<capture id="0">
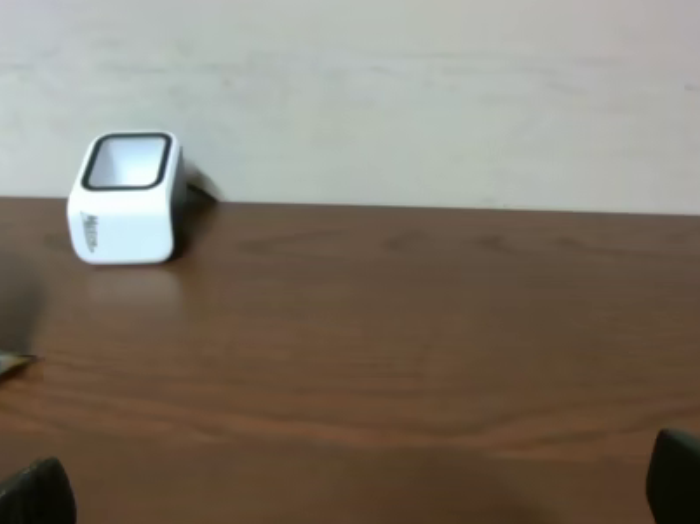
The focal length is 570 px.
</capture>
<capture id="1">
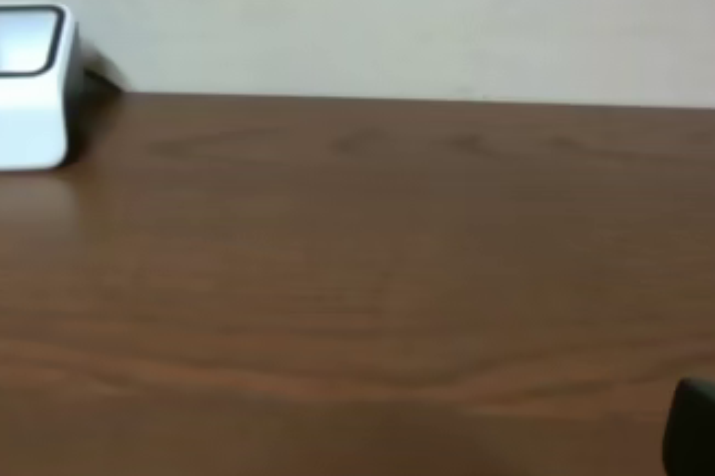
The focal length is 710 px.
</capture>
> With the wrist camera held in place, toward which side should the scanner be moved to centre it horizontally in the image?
right
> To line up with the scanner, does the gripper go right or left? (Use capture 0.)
left
